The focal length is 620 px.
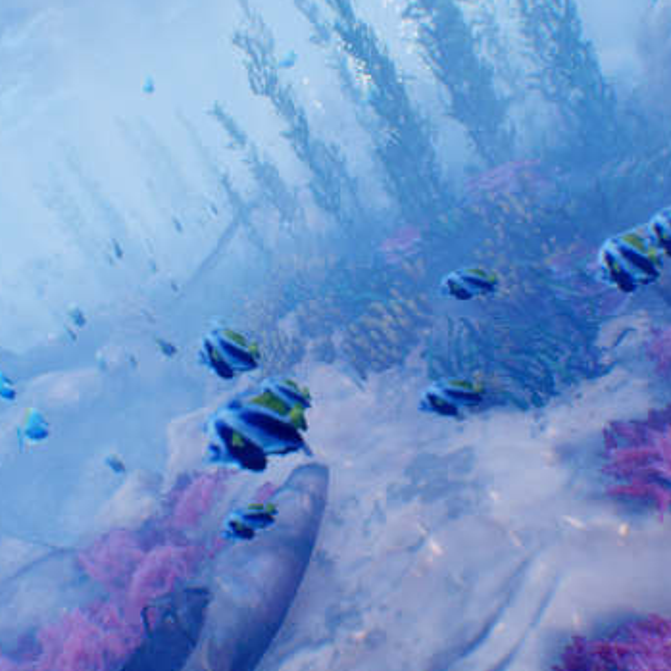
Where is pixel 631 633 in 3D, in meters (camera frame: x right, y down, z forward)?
(2.35, 2.39, 5.40)

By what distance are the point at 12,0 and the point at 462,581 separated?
24077 mm

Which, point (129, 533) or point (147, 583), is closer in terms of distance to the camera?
point (147, 583)

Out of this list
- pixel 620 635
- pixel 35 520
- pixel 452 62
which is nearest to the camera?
pixel 620 635

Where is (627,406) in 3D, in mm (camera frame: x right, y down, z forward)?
(3505, 840, 7960)

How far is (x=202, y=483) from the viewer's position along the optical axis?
33.5 feet

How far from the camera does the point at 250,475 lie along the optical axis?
34.0 ft

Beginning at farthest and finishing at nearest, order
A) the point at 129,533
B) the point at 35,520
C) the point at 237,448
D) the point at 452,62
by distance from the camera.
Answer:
the point at 35,520
the point at 452,62
the point at 129,533
the point at 237,448

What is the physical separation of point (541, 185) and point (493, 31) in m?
5.89

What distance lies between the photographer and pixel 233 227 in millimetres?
20656

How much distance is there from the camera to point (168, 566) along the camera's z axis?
8.79 metres

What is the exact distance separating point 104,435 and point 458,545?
16373 mm

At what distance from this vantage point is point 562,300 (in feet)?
30.8

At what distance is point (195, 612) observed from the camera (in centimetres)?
674

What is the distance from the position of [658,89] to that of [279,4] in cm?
5145

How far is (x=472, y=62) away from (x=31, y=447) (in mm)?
17198

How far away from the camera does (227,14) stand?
1831 inches

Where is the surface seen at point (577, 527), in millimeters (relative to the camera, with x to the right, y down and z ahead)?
(2438, 1953, 6731)

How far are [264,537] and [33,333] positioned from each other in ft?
95.1

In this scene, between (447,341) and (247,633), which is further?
(447,341)

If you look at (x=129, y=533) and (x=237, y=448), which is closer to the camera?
(x=237, y=448)

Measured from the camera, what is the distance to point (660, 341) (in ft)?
27.3

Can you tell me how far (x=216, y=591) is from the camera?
7162 mm
